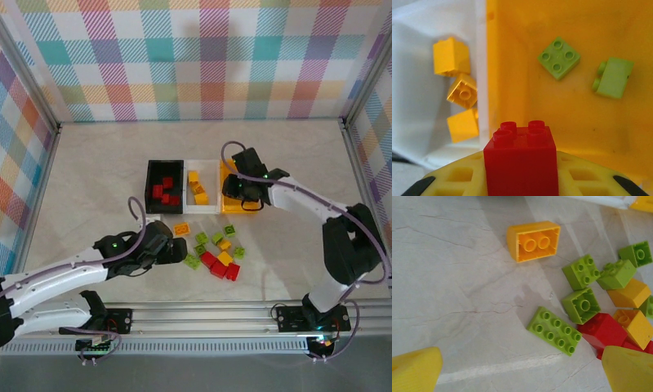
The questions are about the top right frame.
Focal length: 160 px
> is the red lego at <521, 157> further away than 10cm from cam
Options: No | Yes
No
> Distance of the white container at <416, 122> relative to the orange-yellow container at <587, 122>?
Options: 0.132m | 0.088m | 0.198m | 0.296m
0.198m
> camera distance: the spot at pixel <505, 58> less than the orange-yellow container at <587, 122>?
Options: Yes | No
Yes
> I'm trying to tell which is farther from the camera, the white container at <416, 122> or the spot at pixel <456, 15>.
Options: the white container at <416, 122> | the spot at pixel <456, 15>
the white container at <416, 122>
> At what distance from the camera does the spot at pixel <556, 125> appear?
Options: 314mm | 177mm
177mm
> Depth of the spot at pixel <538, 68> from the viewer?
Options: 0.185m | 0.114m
0.185m
